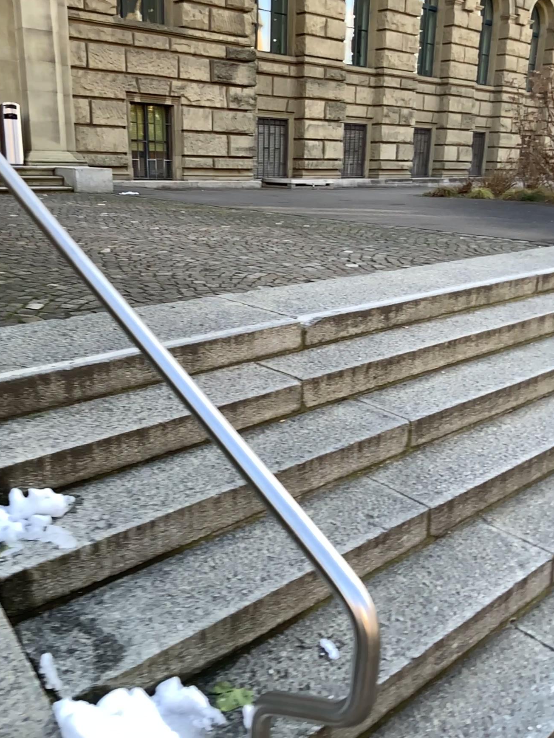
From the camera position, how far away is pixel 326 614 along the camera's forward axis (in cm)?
207

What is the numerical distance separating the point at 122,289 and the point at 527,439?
217 centimetres

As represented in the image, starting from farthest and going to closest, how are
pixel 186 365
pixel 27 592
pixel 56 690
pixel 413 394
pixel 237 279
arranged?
pixel 237 279 > pixel 413 394 > pixel 186 365 > pixel 27 592 > pixel 56 690

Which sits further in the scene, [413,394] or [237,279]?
[237,279]

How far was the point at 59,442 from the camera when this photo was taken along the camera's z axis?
2148mm

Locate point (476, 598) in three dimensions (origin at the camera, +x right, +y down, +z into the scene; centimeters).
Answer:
(64, 74, 219)

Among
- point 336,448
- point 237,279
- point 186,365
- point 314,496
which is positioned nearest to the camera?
point 314,496

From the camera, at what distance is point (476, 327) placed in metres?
3.82

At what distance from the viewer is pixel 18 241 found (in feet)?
16.0

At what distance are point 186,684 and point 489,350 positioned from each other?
256 centimetres

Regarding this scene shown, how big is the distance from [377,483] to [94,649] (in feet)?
4.17

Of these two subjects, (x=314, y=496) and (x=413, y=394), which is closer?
(x=314, y=496)

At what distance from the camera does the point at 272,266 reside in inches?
176

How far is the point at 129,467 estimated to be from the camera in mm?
2270

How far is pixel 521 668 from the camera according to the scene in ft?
6.90

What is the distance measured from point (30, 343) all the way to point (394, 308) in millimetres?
2002

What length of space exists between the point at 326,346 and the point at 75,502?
157 cm

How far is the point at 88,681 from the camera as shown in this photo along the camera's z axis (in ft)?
5.19

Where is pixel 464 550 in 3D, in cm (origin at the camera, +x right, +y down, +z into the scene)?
(67, 65, 244)

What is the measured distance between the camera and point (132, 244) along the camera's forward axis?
4.91 m

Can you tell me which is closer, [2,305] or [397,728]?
[397,728]

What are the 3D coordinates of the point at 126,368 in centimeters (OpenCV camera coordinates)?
(-58, 0, 259)

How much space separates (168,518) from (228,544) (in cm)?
23
